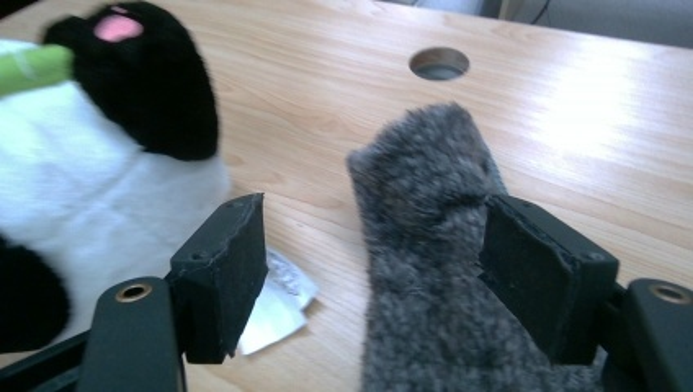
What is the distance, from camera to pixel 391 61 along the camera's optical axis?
30.9 cm

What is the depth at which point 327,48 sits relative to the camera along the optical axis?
1.090 feet

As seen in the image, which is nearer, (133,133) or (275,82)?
(133,133)

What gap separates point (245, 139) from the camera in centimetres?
26.9

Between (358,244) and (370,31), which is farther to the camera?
(370,31)

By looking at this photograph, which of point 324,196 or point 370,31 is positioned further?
point 370,31

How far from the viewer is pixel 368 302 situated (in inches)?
7.18

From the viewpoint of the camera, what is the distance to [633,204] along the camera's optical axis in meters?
0.199

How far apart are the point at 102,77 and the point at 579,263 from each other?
0.514ft

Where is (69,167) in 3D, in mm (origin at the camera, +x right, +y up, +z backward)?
(-105, 11, -134)

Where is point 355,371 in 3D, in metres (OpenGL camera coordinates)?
(0.005, -0.081, -0.164)

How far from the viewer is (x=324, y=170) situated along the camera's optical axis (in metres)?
0.241

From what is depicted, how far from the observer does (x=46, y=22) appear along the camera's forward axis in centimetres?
44.2

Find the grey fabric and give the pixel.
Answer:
(425, 188)

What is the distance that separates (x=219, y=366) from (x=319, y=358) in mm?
49

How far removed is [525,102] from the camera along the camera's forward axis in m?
0.259

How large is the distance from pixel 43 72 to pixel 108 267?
0.080 metres

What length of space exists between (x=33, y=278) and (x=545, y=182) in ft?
0.831
